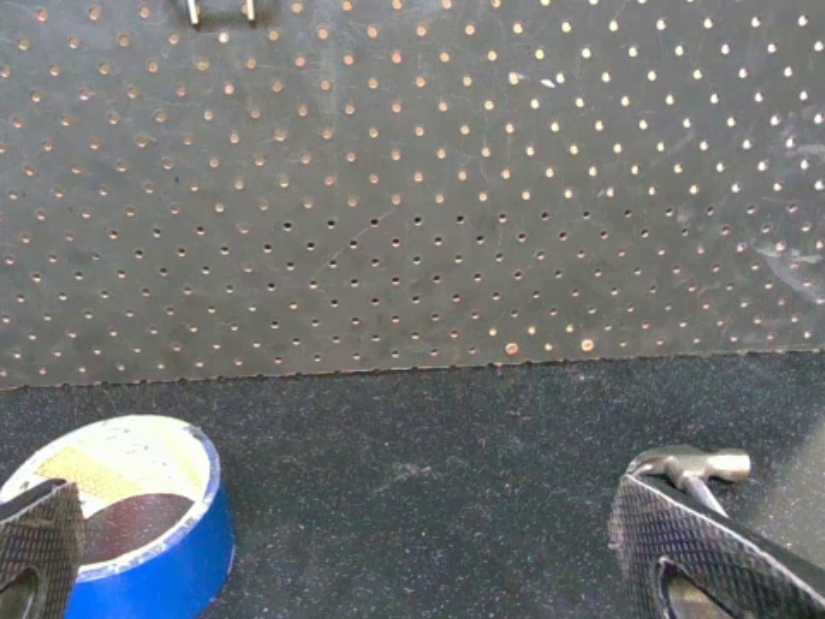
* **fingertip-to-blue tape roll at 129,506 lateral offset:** Left: 0.116 metres.
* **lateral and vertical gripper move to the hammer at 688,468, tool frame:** Right: 0.169 metres, down: 0.130 metres.
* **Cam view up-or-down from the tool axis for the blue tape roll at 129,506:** Down.
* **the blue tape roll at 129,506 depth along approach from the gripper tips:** 0.132 metres.
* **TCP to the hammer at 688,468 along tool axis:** 0.143 metres.
